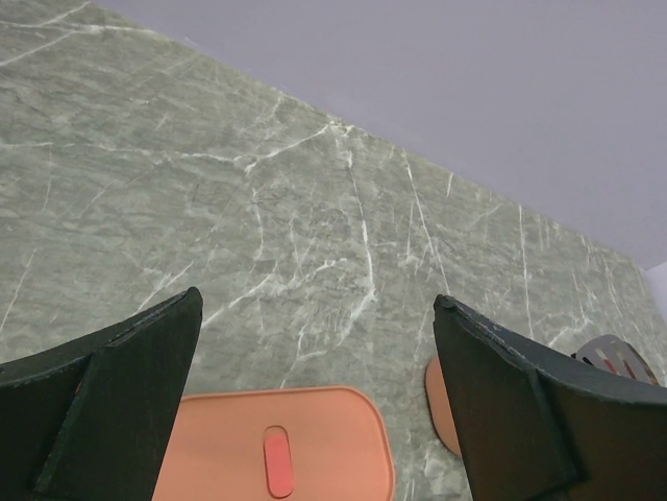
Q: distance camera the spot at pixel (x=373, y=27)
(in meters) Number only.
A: 0.468
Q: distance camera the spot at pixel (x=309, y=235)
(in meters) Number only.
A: 0.419
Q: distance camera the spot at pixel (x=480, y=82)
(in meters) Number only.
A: 0.519
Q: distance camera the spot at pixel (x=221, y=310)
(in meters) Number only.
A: 0.330
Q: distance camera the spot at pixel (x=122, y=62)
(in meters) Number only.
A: 0.416
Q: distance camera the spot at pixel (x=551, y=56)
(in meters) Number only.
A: 0.490
